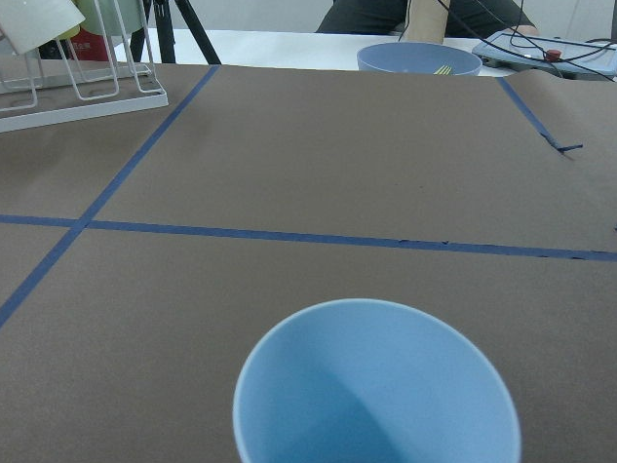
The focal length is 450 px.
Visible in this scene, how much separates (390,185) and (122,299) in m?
0.232

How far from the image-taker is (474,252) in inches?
12.54

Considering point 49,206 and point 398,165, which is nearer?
point 49,206

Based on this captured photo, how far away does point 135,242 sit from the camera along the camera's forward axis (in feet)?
1.064

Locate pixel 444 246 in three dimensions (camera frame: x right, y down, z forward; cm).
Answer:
(9.8, 1.0, 32.4)

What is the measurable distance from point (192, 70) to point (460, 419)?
61.0 cm

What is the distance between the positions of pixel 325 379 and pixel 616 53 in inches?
46.72

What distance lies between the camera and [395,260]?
0.311m

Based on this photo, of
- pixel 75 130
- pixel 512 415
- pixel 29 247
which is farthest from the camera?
pixel 75 130

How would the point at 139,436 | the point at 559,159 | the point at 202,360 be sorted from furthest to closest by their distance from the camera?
the point at 559,159 → the point at 202,360 → the point at 139,436

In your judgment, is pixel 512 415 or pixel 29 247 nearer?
pixel 512 415

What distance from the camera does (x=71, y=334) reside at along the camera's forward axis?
0.256 m

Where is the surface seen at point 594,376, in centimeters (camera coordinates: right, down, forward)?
(15.0, 7.6, 23.6)

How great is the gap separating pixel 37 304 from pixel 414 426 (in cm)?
23.3

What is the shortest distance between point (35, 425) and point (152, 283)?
0.102 meters

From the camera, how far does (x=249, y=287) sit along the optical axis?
28.8 cm

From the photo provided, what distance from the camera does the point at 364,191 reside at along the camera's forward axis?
38.4cm

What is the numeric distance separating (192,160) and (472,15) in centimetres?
122.2

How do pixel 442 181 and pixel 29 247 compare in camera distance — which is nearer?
pixel 29 247

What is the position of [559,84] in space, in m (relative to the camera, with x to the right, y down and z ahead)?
(0.337, -0.198, 0.610)

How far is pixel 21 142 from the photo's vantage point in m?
0.452

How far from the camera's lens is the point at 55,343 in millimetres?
250

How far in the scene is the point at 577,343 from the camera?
0.254 metres
